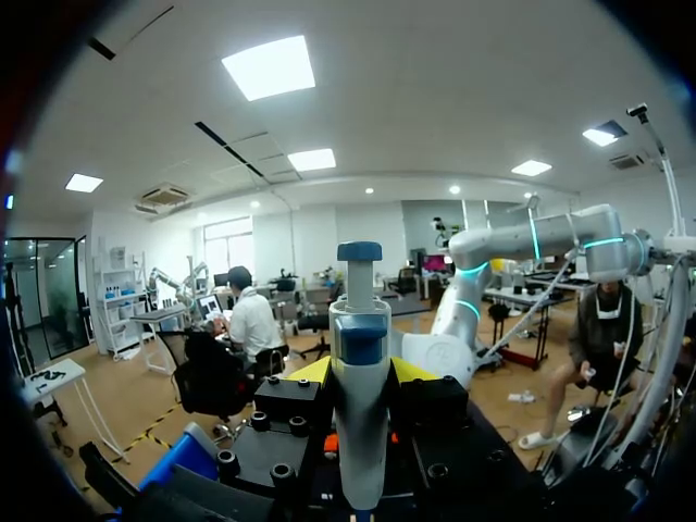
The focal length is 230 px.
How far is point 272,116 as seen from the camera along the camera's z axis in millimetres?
1740

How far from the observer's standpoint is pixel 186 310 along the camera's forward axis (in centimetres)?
217.2

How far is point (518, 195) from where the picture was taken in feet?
14.894

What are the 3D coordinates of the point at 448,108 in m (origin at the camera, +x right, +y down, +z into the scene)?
(0.892, -1.636, 1.748)

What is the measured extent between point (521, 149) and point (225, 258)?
20.858ft

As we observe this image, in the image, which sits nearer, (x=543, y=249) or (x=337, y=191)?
(x=543, y=249)

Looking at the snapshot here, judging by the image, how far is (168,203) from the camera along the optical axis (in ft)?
9.924

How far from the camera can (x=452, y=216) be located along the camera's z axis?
5299 millimetres

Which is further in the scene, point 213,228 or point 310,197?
point 213,228

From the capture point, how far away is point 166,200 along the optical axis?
2.859 m

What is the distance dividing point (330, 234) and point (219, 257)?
287.1cm

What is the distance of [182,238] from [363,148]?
4.968 m

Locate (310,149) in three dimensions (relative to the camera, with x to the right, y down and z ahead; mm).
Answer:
(-613, -1551, 2584)

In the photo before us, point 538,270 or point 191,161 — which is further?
point 538,270

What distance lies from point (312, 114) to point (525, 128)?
243.5 cm

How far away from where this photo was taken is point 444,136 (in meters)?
2.358

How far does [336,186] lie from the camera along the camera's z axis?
12.960 ft
